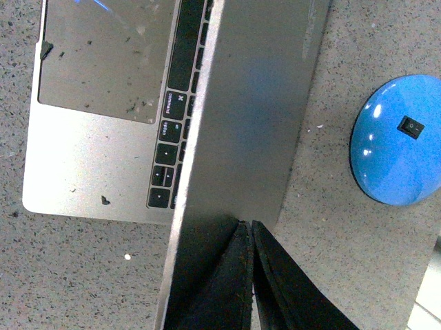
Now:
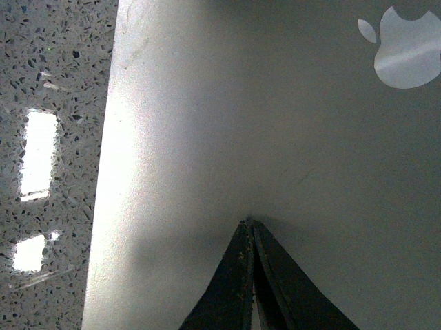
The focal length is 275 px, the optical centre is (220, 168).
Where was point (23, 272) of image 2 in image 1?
out of view
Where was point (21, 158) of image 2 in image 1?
out of view
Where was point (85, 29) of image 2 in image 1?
[16, 9]
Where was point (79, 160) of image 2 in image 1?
[17, 88]
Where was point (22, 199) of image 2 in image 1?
out of view
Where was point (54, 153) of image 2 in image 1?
out of view
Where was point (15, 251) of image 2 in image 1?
out of view
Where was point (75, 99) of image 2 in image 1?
[12, 51]
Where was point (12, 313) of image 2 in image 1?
out of view
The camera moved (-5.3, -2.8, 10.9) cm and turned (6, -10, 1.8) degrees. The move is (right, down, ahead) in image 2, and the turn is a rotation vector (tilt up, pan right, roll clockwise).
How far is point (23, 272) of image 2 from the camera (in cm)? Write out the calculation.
Match in image 1: out of view, so can't triangulate
Estimated depth ~ 11.7 cm
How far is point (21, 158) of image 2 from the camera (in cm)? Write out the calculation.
Match in image 1: out of view, so can't triangulate
Estimated depth ~ 11.2 cm
